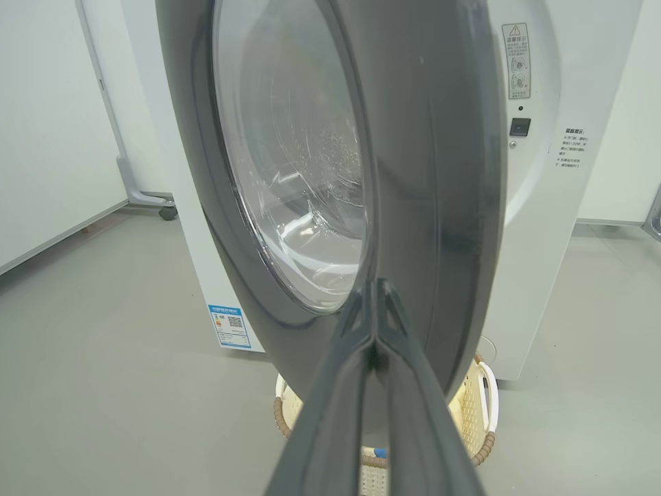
The spot at pixel 100,443 appears at a camera distance of 589 millimeters.
Along the camera's viewing axis, the spot at pixel 78,125 is 1133 millimeters out.
When the spot at pixel 93,70 and the spot at pixel 533,141 are compared by distance to the camera, the closer is the spot at pixel 533,141.
